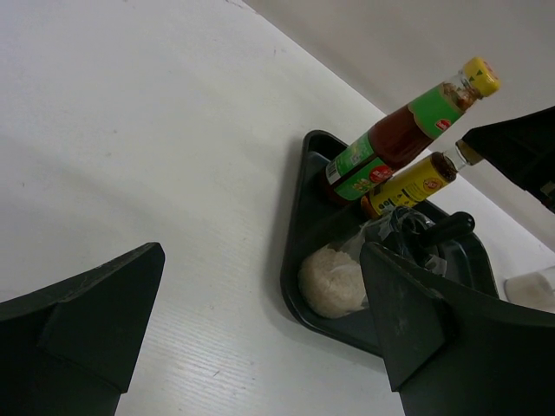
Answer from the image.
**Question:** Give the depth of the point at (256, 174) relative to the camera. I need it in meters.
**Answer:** 0.346 m

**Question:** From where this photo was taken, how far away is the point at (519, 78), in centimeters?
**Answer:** 50.8 cm

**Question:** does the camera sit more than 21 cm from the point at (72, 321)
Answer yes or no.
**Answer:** no

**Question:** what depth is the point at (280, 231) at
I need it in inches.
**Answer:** 12.9 in

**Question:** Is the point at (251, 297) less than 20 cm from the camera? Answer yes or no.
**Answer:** no

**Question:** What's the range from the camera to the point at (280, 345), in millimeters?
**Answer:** 273 mm

